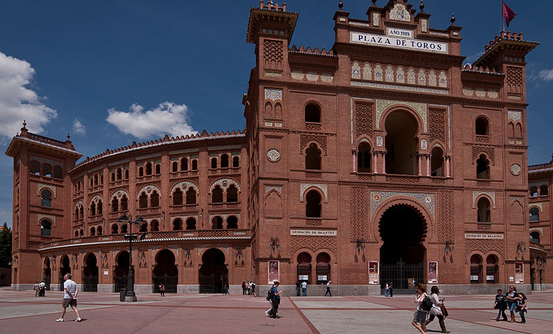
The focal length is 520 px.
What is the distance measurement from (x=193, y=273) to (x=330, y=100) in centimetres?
1862

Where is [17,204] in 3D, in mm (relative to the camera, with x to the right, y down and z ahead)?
(-31381, 4542, 62378)

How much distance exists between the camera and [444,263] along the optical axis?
129 feet

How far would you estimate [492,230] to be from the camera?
40959 mm

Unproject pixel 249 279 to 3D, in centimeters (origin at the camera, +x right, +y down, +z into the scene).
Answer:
(-226, 939, 4303)

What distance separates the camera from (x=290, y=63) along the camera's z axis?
39.3 metres

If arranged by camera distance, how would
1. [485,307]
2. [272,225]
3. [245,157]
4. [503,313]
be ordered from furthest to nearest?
[245,157]
[272,225]
[485,307]
[503,313]

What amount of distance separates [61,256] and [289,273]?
96.9 ft

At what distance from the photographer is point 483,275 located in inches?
1584

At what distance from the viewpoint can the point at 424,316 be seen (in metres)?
15.0

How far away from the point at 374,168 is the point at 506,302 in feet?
66.5

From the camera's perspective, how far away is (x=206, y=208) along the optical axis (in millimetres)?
50278

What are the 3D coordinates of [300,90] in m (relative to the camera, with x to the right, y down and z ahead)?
(1.83, -5.82, 39.25)

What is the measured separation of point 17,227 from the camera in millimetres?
61617

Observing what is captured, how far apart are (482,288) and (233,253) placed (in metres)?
19.9

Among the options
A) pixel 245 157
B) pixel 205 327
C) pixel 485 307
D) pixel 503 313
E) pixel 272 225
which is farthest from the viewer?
pixel 245 157

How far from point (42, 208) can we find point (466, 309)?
172 ft

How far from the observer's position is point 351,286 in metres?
37.5

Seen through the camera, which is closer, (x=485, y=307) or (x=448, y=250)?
(x=485, y=307)

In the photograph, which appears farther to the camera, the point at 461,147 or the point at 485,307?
the point at 461,147

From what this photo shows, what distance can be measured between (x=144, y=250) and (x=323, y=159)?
1874 centimetres

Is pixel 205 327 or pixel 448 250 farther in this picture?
pixel 448 250

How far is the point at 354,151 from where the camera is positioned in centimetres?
3942
